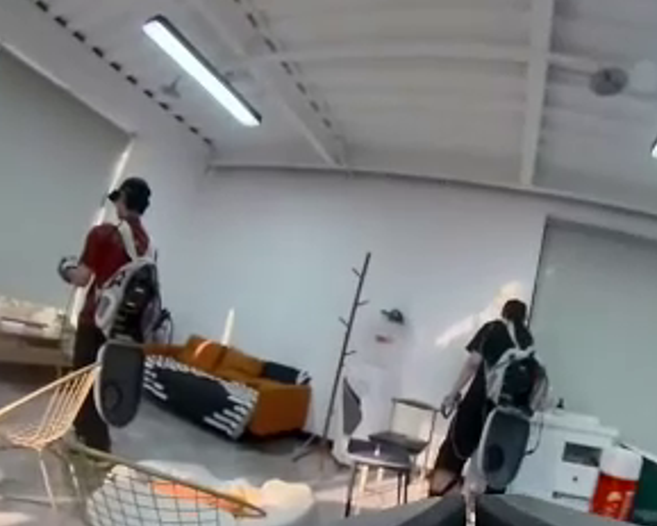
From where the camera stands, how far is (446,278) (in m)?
3.011

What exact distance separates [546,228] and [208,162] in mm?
4170

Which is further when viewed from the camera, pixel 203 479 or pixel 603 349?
pixel 603 349

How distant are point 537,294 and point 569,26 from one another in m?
2.151

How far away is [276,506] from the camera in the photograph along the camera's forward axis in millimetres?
1296

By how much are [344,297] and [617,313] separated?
260.2 cm

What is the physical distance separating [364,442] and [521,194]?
262.8 centimetres

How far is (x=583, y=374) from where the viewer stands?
89.88 inches

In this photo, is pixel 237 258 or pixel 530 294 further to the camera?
pixel 237 258

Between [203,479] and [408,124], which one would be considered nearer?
[203,479]

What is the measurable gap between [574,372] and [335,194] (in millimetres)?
2987

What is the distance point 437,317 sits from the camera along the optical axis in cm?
292.7

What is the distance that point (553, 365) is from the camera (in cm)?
242.4

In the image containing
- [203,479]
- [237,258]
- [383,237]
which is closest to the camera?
[203,479]

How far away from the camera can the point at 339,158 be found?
3.694 metres

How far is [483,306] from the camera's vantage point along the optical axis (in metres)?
2.783

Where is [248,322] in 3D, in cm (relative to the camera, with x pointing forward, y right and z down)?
(381.7, -85.6, 60.4)

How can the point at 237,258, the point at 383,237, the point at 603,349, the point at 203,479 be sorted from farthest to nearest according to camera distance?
the point at 237,258, the point at 383,237, the point at 603,349, the point at 203,479

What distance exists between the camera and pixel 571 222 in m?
2.687

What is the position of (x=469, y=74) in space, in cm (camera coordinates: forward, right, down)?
(218.3, 86.8, -135.4)

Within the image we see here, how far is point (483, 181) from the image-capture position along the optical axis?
2.993 m

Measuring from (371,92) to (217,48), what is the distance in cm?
131.6

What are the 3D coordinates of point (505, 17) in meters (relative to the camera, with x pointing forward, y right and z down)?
(1.644, 0.860, -1.460)
